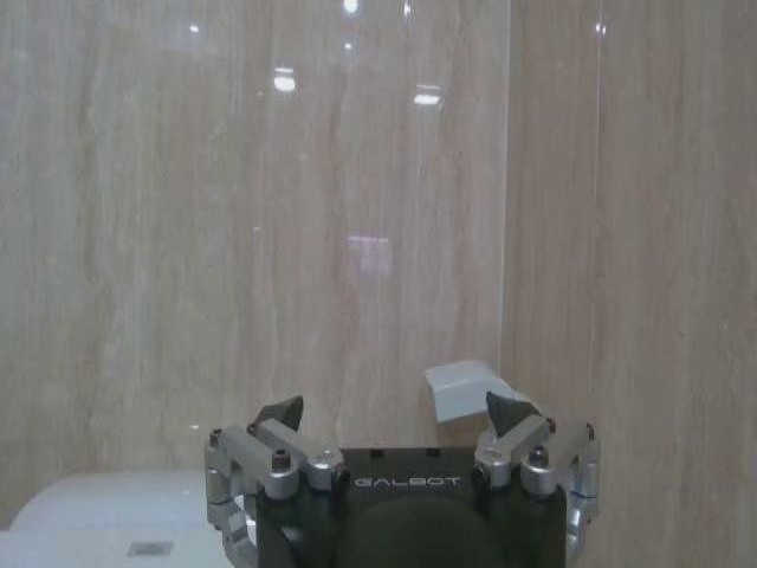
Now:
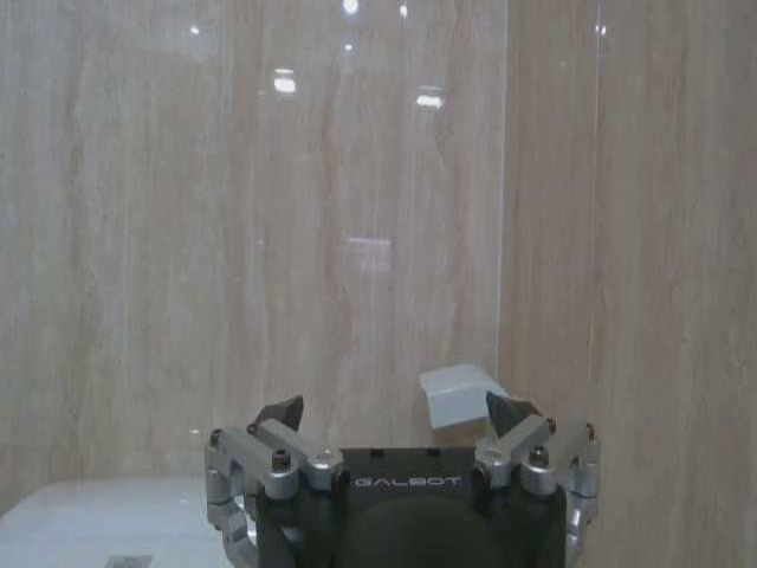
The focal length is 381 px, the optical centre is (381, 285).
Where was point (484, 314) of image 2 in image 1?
[487, 311]
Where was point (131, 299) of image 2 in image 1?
[143, 297]
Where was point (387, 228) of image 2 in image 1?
[393, 227]
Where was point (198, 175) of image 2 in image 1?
[207, 175]
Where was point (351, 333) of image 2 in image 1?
[358, 329]
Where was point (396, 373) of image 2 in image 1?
[402, 368]
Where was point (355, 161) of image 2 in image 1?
[361, 161]
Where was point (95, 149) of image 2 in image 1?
[107, 150]
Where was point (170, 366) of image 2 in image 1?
[181, 362]
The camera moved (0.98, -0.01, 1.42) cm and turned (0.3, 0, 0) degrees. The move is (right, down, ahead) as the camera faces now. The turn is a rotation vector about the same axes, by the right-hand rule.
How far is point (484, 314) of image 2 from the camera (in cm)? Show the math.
In image 1: (487, 311)
Lens distortion: small
Corrected for the turn = (487, 311) rotated by (-0.3, 0, 0) degrees = (487, 313)
Shift in x = 487 - 484 = 3 px, too small to triangulate
Estimated depth ≈ 60.5 cm
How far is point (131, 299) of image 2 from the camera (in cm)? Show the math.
In image 1: (143, 297)
Lens distortion: small
Corrected for the turn = (143, 297) rotated by (-0.3, 0, 0) degrees = (143, 299)
Shift in x = 143 - 131 = 12 px
Pixels from centre = 143 - 381 = -238 px
Depth = (focal length × move right - pixels from centre × move ahead) / shift = (381 × 0.98 - (-238) × 1.42) / 12 = (373.38 - (-337.96)) / 12 = 711.34 / 12 = 59.3 cm
